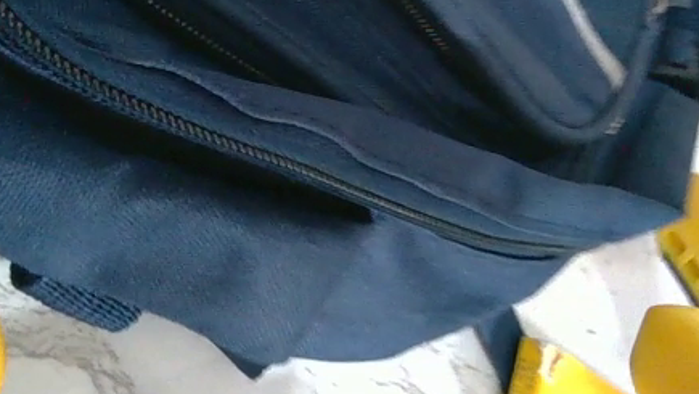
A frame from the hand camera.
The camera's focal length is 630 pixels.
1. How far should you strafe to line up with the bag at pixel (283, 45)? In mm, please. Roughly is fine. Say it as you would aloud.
left by eight millimetres
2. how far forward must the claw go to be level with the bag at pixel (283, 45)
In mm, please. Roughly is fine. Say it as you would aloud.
fifty-six millimetres
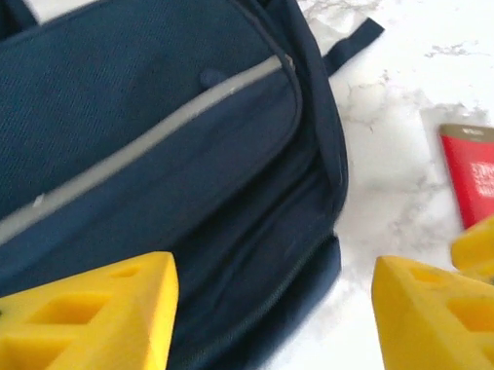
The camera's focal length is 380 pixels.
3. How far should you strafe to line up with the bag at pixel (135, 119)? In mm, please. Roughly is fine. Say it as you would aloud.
left by eighty-six millimetres
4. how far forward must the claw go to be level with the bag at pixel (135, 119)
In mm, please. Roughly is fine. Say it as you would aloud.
one hundred forty-three millimetres
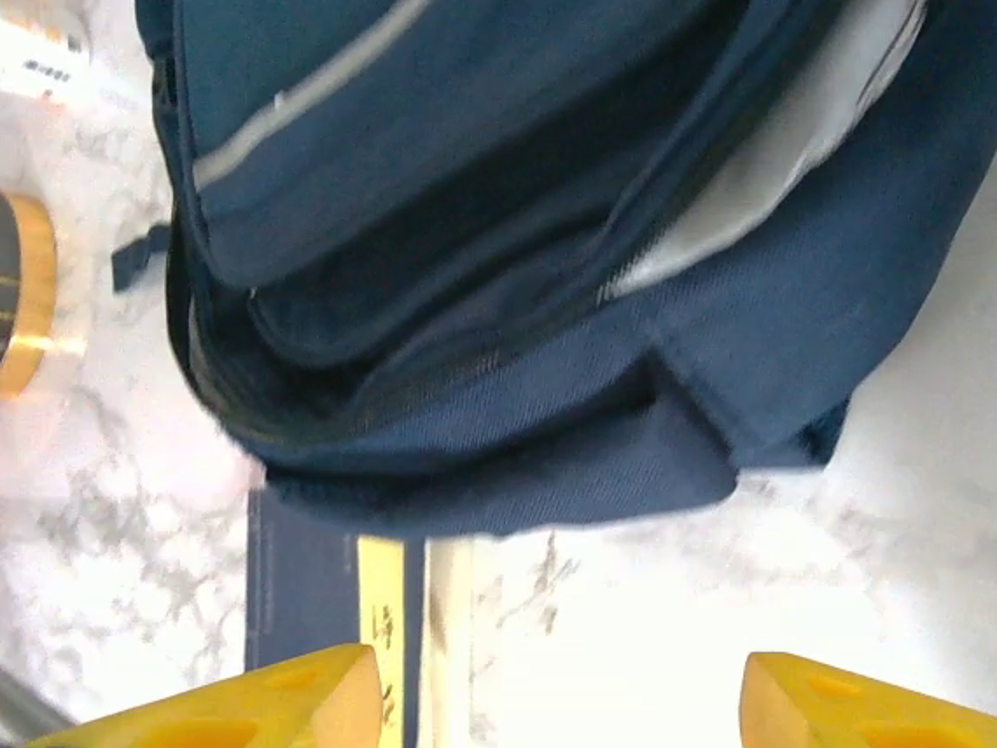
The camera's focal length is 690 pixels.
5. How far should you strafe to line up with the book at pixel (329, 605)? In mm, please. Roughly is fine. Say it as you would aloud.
left by ninety-six millimetres
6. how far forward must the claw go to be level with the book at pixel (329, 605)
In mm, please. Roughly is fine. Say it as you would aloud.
one hundred fifty-five millimetres
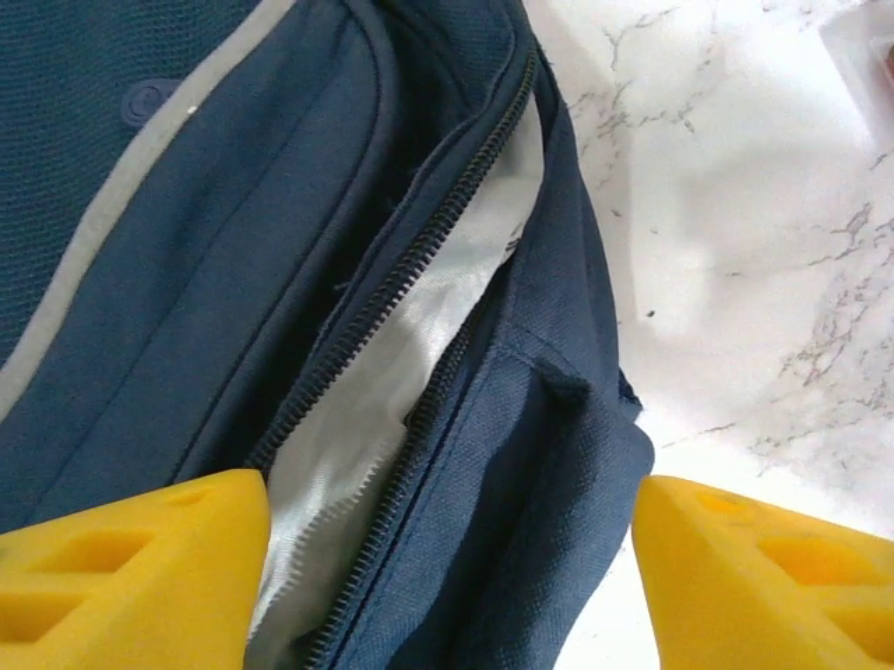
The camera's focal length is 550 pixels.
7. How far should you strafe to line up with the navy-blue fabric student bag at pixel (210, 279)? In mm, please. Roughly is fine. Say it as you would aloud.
left by fifty-three millimetres
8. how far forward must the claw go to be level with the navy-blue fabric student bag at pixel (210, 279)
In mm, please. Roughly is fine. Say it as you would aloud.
forty millimetres
